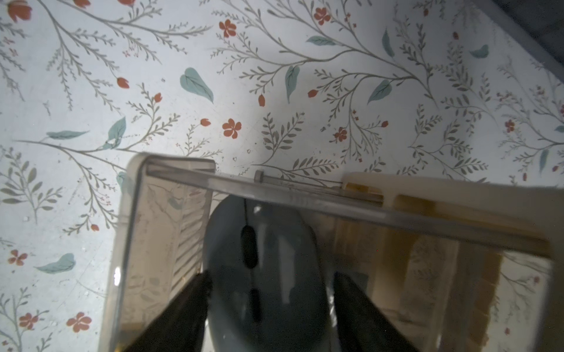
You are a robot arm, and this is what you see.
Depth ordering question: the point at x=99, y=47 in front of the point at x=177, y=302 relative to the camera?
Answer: No
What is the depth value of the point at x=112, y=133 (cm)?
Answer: About 16.1 centimetres.
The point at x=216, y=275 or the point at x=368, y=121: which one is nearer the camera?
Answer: Looks like the point at x=216, y=275.
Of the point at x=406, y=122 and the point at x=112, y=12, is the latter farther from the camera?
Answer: No
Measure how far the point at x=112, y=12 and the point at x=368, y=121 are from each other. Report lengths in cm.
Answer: I'd say 23.9 centimetres.
